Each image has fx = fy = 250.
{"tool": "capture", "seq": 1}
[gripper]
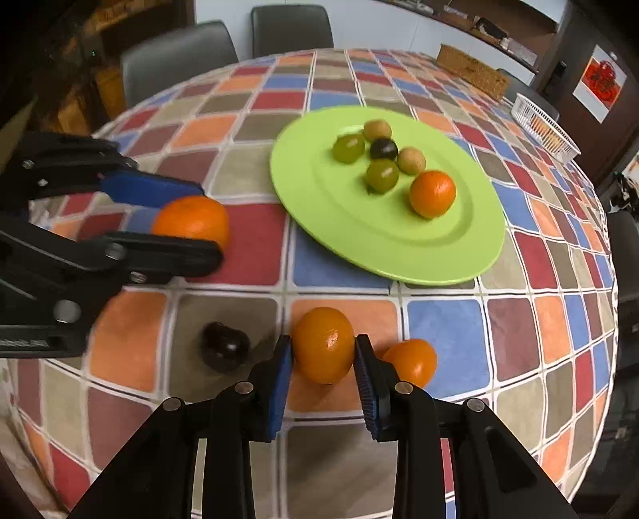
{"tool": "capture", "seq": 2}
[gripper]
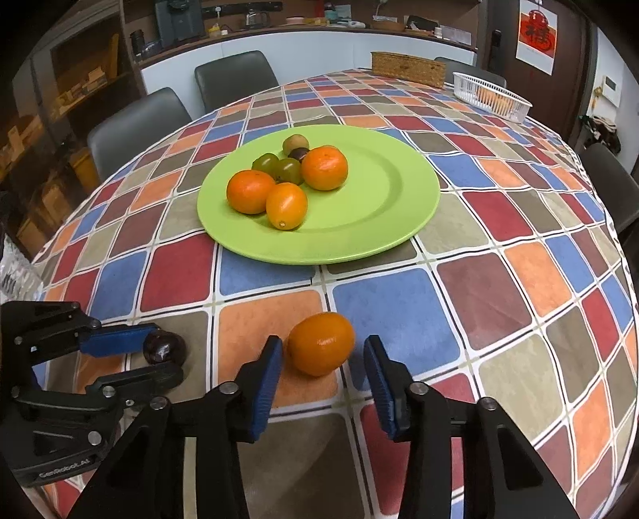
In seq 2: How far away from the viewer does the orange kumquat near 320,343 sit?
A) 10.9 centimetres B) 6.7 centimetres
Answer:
A
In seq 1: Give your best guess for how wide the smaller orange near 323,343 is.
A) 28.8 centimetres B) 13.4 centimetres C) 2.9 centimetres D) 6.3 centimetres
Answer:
C
